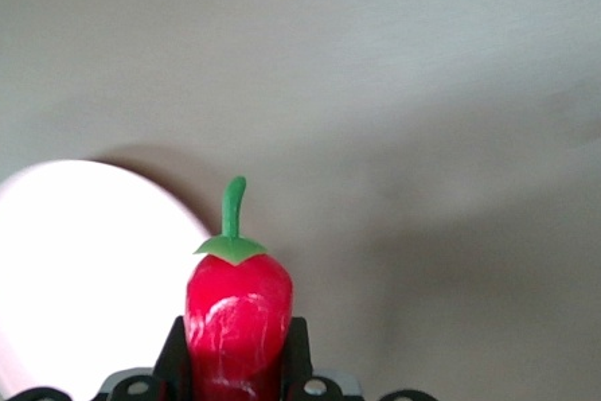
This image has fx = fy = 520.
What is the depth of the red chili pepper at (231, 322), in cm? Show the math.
Real span ≈ 2.8 cm
Opposite edges: (184, 322), (291, 322)
Span in pixels = 291 - 184 = 107 px
Depth = focal length × real span / span in pixels = 520 × 2.8 / 107 = 13.6 cm
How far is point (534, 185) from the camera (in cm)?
25.4
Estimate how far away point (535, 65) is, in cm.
24.4
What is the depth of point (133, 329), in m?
0.342
